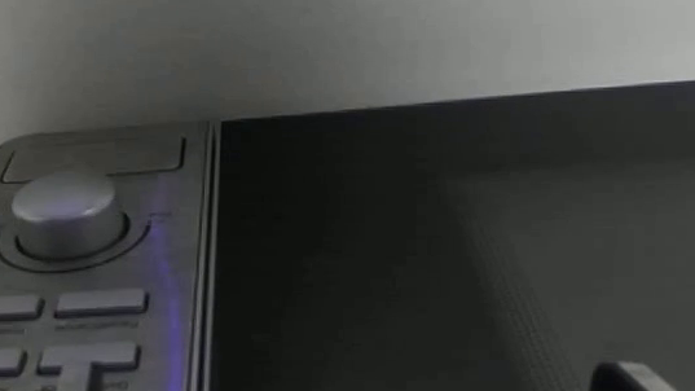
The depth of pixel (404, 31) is 320 millimeters.
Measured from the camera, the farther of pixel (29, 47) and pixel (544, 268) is pixel (29, 47).
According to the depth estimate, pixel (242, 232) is 255 millimeters from the camera.
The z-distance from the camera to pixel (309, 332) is 218 millimeters.
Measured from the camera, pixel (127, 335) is 202 millimeters away.
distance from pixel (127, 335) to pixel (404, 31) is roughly 162 millimeters
